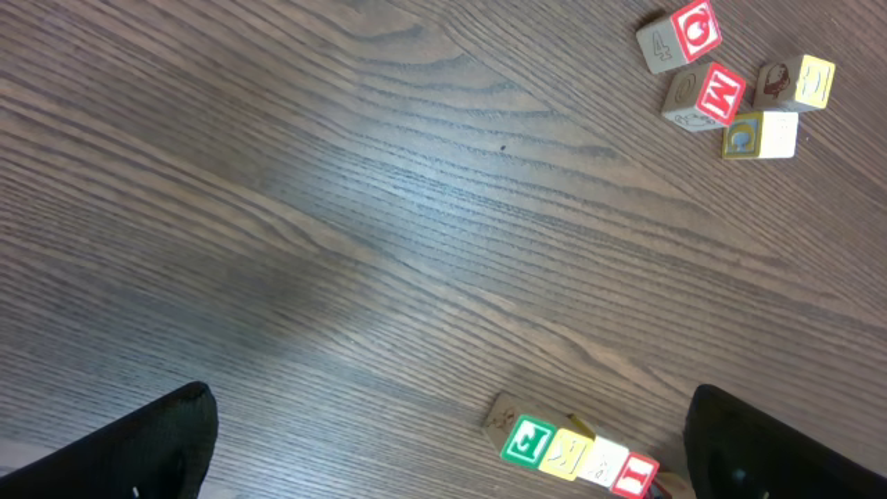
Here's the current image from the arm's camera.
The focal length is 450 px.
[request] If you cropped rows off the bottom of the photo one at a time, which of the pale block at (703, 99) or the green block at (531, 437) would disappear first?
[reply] the green block
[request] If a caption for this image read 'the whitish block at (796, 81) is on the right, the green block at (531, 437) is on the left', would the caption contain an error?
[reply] no
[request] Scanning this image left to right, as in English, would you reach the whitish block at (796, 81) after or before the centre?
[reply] after
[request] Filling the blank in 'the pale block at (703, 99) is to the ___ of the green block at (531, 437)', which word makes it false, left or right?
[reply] left
